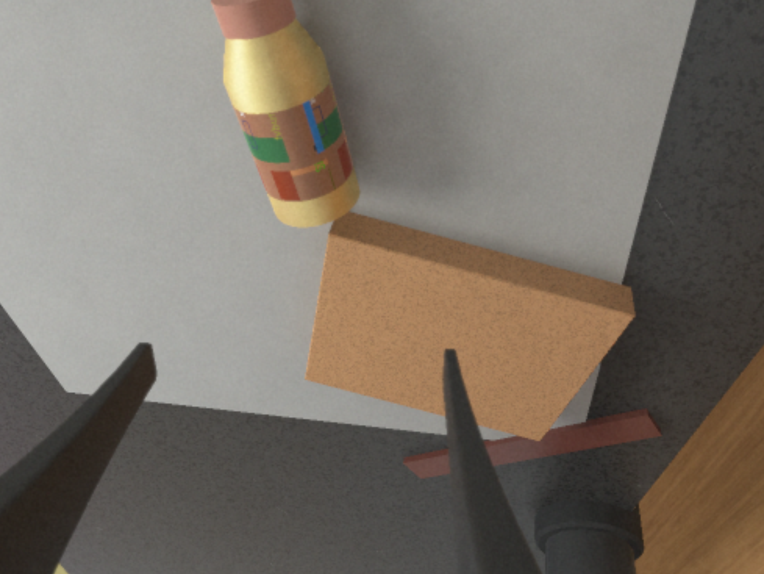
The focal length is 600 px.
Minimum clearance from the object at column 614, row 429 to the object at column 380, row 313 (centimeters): 2.0 centimeters
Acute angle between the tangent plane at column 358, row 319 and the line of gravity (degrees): 90°
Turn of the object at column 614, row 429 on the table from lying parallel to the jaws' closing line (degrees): 36°
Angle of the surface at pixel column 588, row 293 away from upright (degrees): 0°
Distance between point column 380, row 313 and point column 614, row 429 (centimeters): 19.5 centimeters
